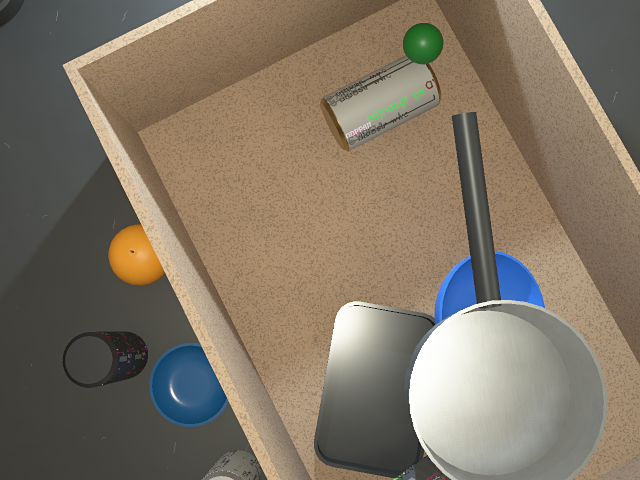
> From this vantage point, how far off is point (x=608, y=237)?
Approx. 767 mm.
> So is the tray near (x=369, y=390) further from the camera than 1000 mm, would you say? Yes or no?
No.
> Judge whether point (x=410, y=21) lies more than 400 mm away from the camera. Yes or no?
Yes.
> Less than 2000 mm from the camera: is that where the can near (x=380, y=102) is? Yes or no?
Yes.
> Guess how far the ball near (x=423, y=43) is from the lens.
Approx. 797 mm.
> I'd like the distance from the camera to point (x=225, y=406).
Approx. 839 mm.
